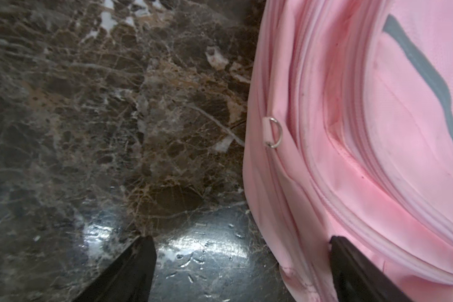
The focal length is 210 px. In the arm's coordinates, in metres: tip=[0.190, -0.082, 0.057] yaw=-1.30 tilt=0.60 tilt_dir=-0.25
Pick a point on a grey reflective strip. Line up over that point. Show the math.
Grey reflective strip: pixel (393, 28)
Going straight down, the gripper lands at: (217, 209)
Gap right in the image ≈ 0.075 m
Gap up in the image ≈ 0.098 m
Image right, in the arm's axes = (cos(yaw), sin(yaw)) = (cos(-1.30), sin(-1.30)) = (0.267, -0.964)
Image up, in the arm's axes = (-sin(yaw), cos(yaw)) = (0.964, 0.267)
Move = gap right × image right + gap up × image up = 0.075 × (0.267, -0.964) + 0.098 × (0.964, 0.267) = (0.114, -0.046) m
Goal = tip + move = (0.190, -0.082) + (0.114, -0.046) = (0.304, -0.128) m
Length of the move = √(0.114² + (-0.046)²) = 0.123 m
Lined up to begin with (within 0.02 m)? 0.123 ≥ 0.02, so no
